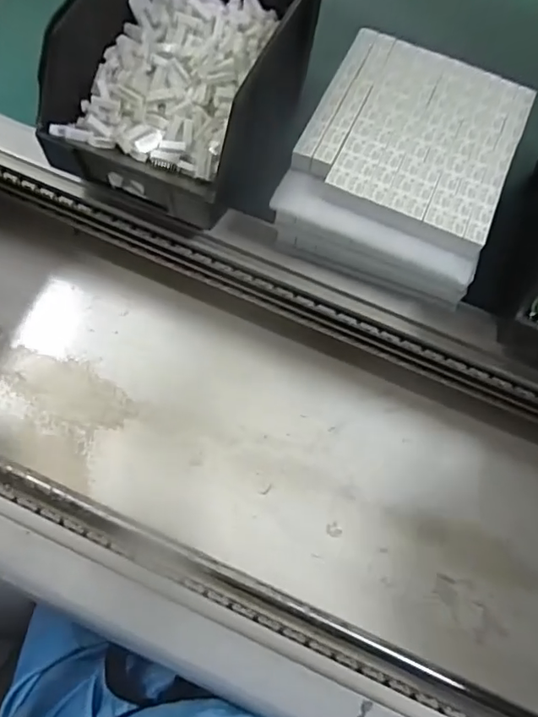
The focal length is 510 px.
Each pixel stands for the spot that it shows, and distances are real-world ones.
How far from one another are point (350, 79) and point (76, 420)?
0.383 m

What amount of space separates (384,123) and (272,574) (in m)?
0.387

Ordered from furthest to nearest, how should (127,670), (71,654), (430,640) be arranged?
(71,654) → (430,640) → (127,670)

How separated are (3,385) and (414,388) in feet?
1.321

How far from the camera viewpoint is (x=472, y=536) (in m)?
0.472

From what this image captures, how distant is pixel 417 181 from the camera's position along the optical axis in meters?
0.387

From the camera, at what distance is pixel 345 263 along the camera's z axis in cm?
41.6

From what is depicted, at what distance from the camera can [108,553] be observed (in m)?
0.344

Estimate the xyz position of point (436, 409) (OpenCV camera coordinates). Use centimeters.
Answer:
(16.0, 4.9, 49.4)

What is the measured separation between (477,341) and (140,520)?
326mm

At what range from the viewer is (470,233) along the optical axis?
1.221ft

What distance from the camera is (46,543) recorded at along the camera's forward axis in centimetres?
33.9

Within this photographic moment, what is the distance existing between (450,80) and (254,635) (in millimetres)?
449

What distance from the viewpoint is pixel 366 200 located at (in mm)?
379

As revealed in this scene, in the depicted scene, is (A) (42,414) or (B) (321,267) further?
(A) (42,414)

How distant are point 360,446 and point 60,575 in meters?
0.282

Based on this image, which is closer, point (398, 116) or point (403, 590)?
point (398, 116)

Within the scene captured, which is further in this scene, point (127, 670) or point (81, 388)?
point (81, 388)

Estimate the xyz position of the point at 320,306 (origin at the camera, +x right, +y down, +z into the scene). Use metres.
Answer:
(0.042, -0.043, 0.426)

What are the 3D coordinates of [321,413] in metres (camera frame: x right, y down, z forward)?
(0.051, 0.054, 0.495)

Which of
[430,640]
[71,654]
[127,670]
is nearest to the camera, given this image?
[127,670]

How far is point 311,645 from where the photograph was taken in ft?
1.111

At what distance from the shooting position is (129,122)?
41.5 centimetres
